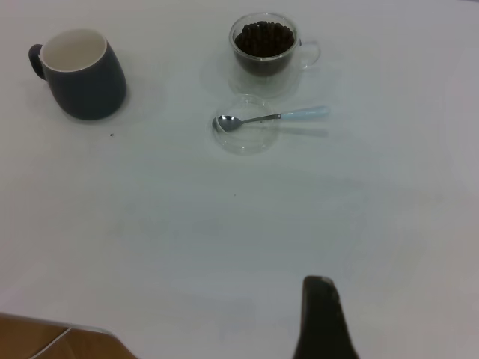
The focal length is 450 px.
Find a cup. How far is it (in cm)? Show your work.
Pixel: (78, 65)
Edges: (61, 33), (99, 118)
Size in the image = √((99 − 61)² + (118 − 33)²) = 93 px
Physical size ≈ 11.2 cm
Depth = focal length × physical size / size in the image = 450 × 11.2 / 93 = 54.2 cm
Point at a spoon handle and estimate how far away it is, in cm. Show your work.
Pixel: (315, 112)
Edges: (281, 118), (329, 110)
Size in the image = √((329 − 281)² + (118 − 110)²) = 49 px
Physical size ≈ 6.3 cm
Depth = focal length × physical size / size in the image = 450 × 6.3 / 49 = 57.9 cm
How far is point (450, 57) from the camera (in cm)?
64.3
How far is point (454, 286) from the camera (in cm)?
47.3
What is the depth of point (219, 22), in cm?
70.4
